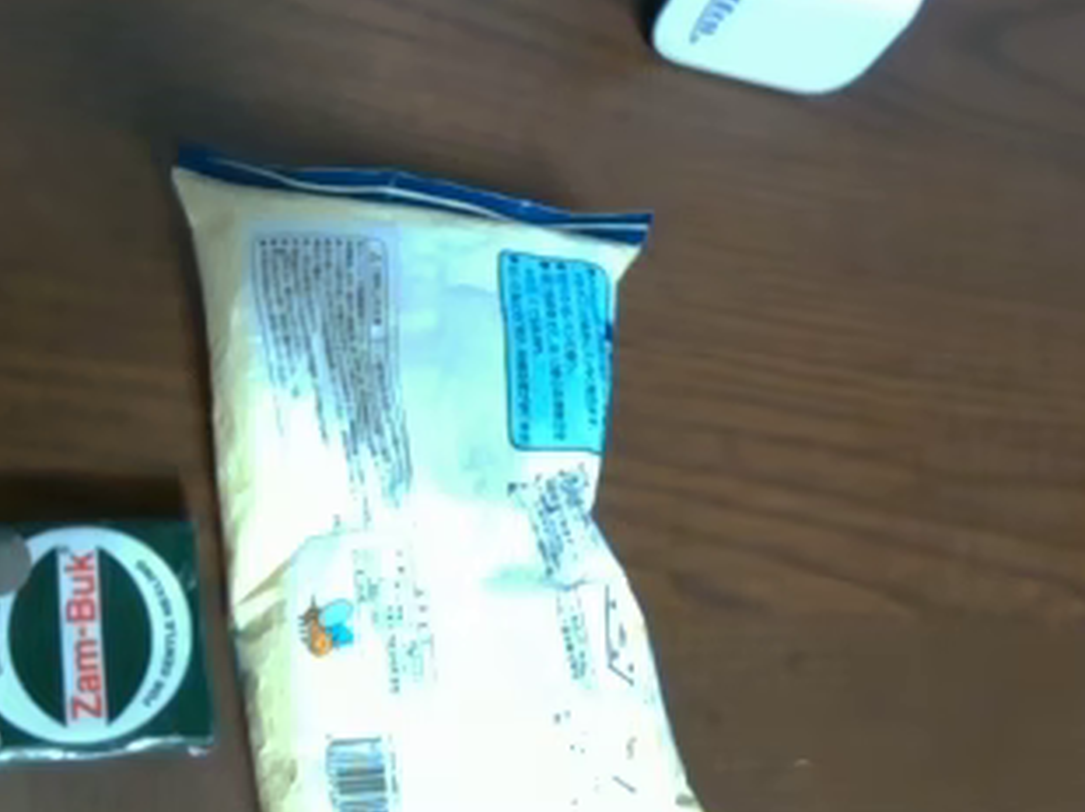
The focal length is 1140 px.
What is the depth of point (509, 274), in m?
0.306
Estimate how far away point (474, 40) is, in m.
0.392
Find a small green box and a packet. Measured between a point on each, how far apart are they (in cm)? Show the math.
Small green box: pixel (82, 589), depth ~ 29.5 cm
Packet: pixel (470, 764), depth ~ 30.2 cm
Difference across the image ~ 11.1 cm
Depth difference = 30.2 - 29.5 = 0.7 cm
Distance = sqrt(difference across the image**2 + depth difference**2) = sqrt(11.1**2 + 0.7**2) = 11.1 cm
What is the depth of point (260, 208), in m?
0.300
